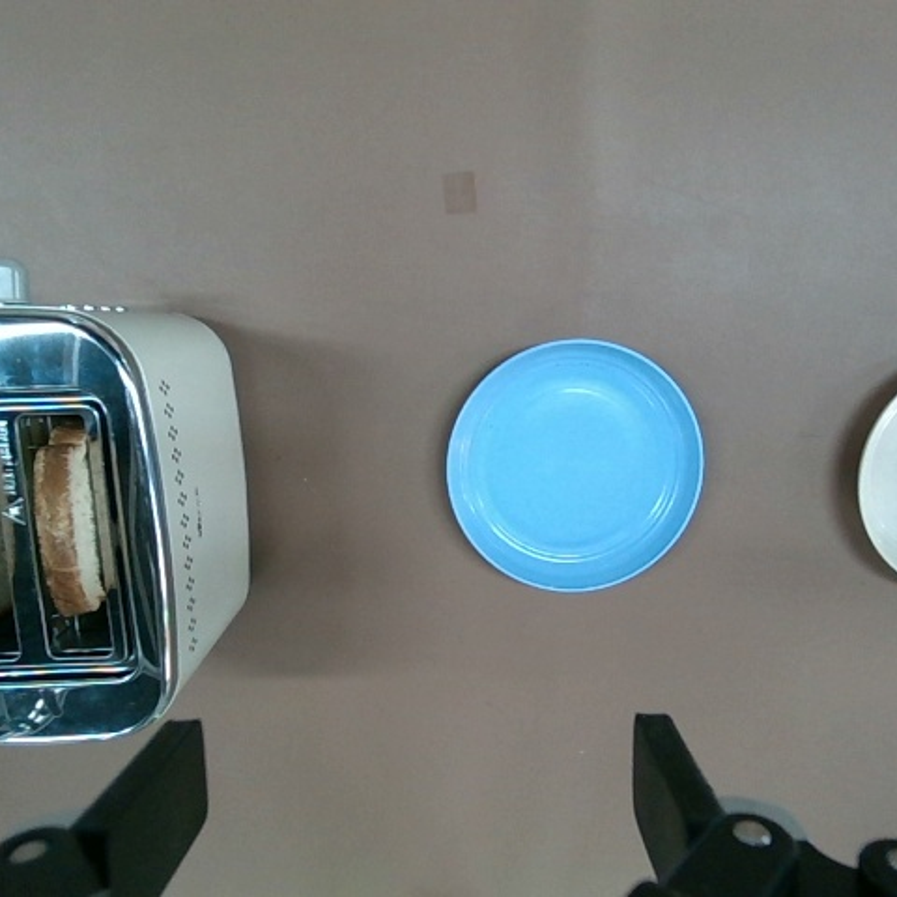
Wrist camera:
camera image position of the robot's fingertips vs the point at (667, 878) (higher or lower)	higher
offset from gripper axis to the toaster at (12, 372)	228 mm left, then 87 mm up
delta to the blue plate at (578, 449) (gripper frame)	95 mm right, then 32 mm up, then 411 mm forward
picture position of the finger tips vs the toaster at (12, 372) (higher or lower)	lower
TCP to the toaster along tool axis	218 mm
